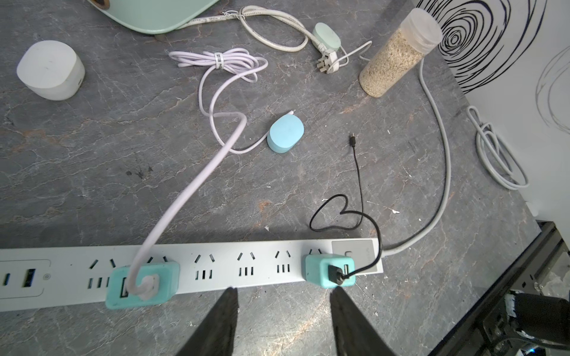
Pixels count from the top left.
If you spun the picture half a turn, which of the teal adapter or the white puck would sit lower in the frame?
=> the white puck
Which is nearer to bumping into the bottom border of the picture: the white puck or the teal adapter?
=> the teal adapter
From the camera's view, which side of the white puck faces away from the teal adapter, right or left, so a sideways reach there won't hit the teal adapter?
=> left
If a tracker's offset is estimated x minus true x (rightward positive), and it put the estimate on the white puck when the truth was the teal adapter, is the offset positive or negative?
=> negative
